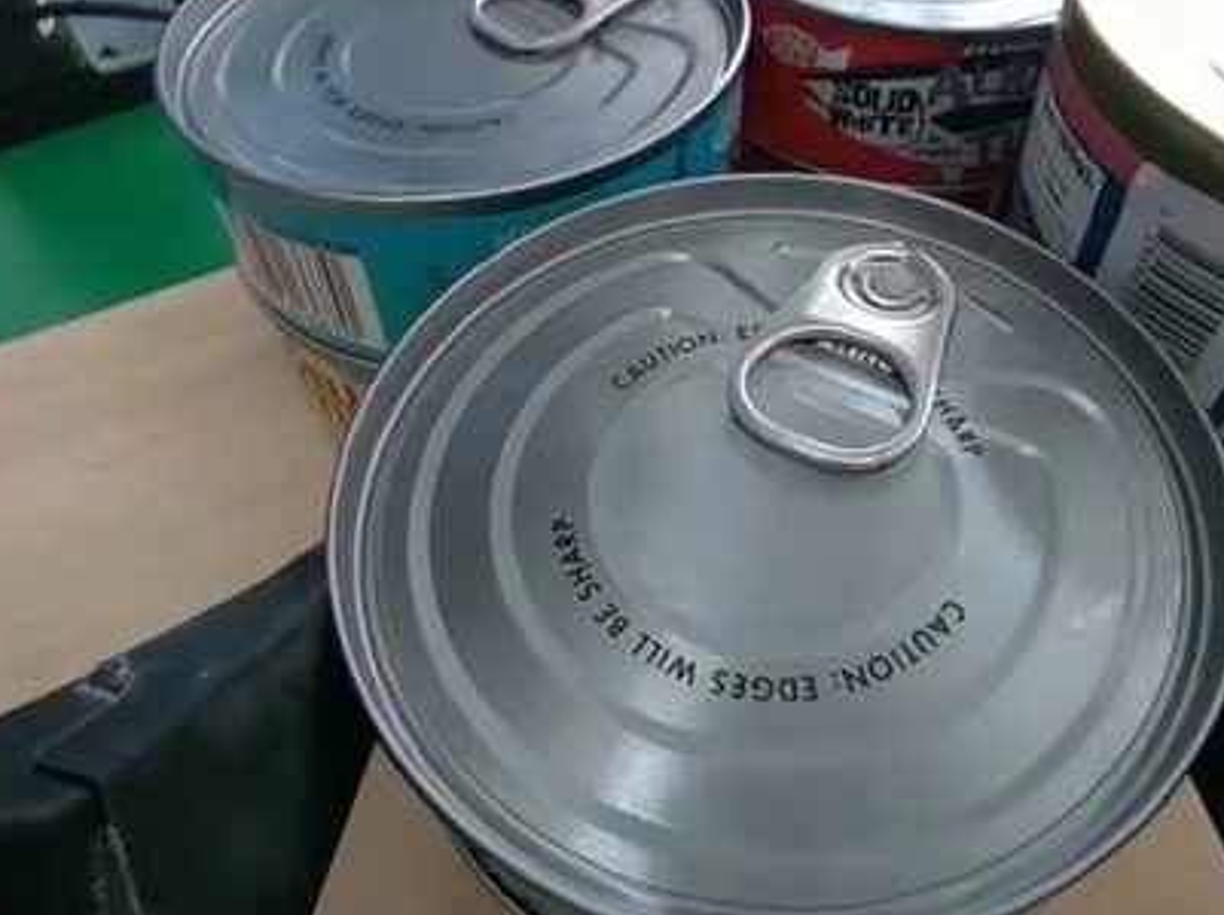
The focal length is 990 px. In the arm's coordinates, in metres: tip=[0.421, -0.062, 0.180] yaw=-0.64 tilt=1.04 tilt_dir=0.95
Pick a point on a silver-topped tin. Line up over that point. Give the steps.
Silver-topped tin: at (789, 559)
Where the gripper would land: (790, 591)
Error right in the picture ≈ -0.001 m
Error up in the picture ≈ -0.010 m (measured parallel to the ground, though from here the point appears above the landing spot)
Picture right, in the arm's axes = (cos(yaw), sin(yaw)) = (cos(-0.64), sin(-0.64)) = (0.802, -0.597)
Picture up, in the arm's axes = (-sin(yaw), cos(yaw)) = (0.597, 0.802)
Move = error right * picture right + error up * picture up = -0.001 * (0.802, -0.597) + (-0.010) * (0.597, 0.802) = (-0.007, -0.007) m
Goal = tip + move = (0.421, -0.062) + (-0.007, -0.007) = (0.414, -0.069) m
Length of the move = sqrt((-0.007)^2 + (-0.007)^2) = 0.010 m
Already lined up (within 0.02 m)? 0.010 < 0.02, so yes
